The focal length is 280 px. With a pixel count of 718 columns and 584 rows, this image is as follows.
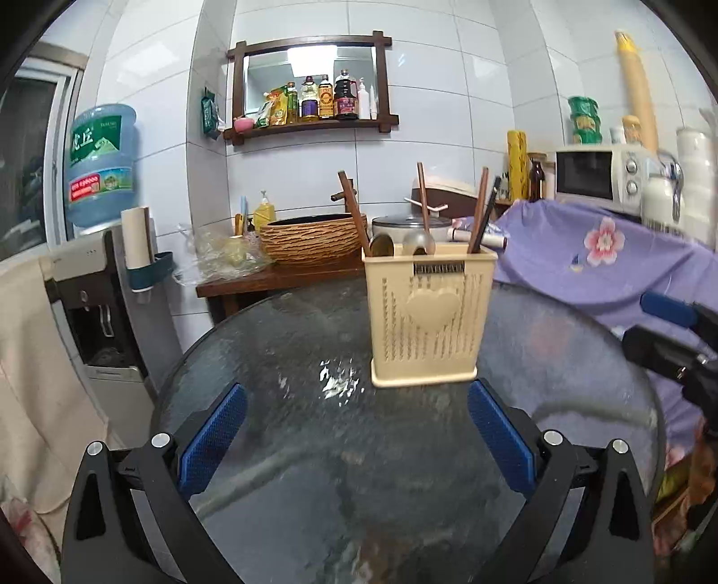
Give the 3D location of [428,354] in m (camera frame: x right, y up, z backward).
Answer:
(0.079, -0.059, -0.302)

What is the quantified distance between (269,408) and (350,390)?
3.91 inches

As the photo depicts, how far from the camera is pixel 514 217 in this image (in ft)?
3.311

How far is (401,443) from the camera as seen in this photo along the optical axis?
0.239m

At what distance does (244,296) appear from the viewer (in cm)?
85.8

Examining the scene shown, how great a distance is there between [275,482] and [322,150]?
1218 mm

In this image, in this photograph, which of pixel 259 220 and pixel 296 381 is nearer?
pixel 296 381

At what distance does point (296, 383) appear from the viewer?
337 mm

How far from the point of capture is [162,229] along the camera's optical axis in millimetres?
741

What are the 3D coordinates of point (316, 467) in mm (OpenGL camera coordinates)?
(-38, -150, -215)

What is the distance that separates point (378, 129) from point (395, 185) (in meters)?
0.282

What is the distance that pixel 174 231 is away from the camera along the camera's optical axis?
29.58 inches

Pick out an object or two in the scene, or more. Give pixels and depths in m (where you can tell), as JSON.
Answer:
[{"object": "microwave", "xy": [597, 172]}, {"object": "round glass table", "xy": [291, 342]}, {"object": "wooden side table", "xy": [278, 281], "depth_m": 0.800}, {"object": "woven basin", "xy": [314, 239], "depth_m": 0.804}, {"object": "cream plastic utensil holder", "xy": [430, 314], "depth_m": 0.280}]

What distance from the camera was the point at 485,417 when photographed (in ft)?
0.303

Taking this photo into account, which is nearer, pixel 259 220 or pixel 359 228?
pixel 359 228

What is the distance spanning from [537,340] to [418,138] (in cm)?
110.0

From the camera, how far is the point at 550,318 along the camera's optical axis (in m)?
0.446

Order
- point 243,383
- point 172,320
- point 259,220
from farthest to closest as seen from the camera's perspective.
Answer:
point 259,220, point 172,320, point 243,383
